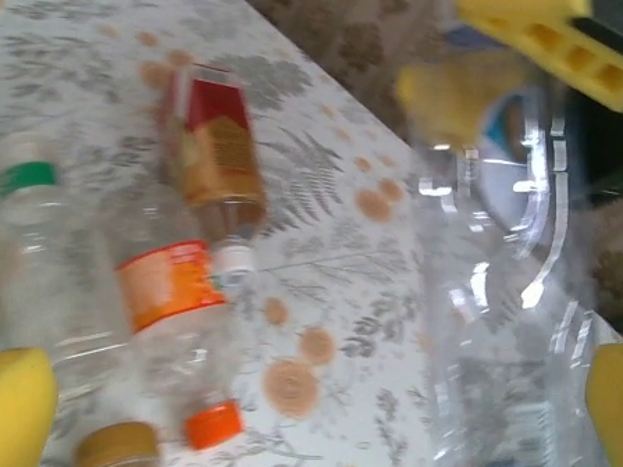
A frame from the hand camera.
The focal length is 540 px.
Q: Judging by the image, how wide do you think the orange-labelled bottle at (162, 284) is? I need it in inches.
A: 2.1 in.
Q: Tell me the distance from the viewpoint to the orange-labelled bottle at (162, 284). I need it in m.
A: 0.306 m.
